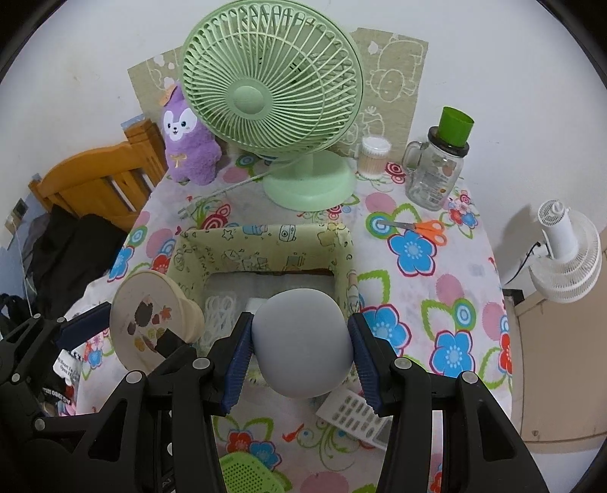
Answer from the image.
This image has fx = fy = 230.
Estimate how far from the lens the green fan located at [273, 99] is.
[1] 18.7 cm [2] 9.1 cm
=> [1] 18.7 cm
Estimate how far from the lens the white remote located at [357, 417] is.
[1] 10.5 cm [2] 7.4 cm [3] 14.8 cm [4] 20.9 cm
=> [4] 20.9 cm
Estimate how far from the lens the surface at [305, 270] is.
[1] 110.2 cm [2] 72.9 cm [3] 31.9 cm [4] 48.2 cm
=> [3] 31.9 cm
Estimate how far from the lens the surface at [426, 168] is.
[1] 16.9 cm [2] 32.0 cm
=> [2] 32.0 cm
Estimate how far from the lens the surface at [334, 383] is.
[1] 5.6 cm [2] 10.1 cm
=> [2] 10.1 cm
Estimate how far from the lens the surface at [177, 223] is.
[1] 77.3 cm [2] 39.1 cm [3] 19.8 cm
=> [2] 39.1 cm
